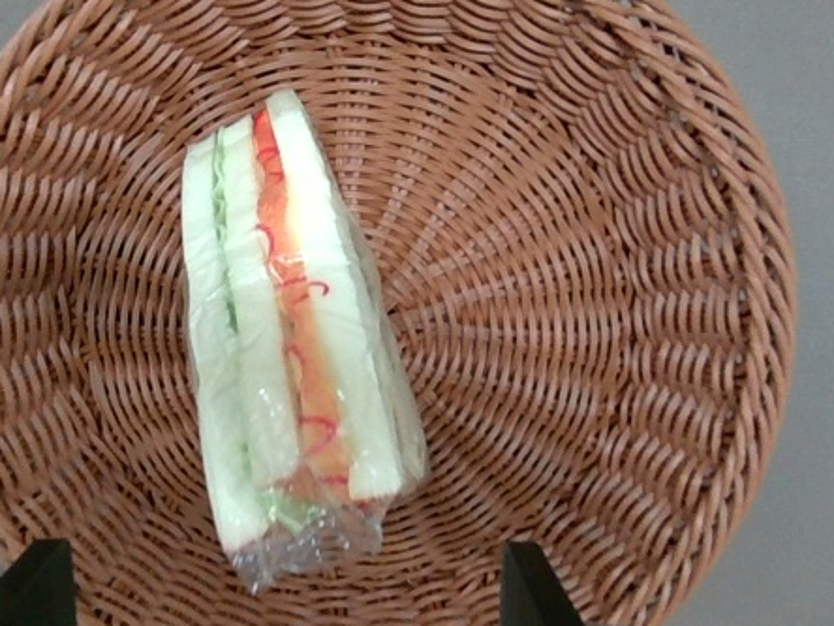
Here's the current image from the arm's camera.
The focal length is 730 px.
Prompt: The basket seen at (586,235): nearer than 10 inches to the end effector's fingertips?
Response: yes

Prompt: In the wrist cam, what up/down offset separates the end effector's pointing axis from the sandwich? (Unit: inches)
Response: 1.7 inches up

Prompt: The sandwich — how far ahead of the fingertips along the approach axis? (Unit: inches)
Response: 1.4 inches

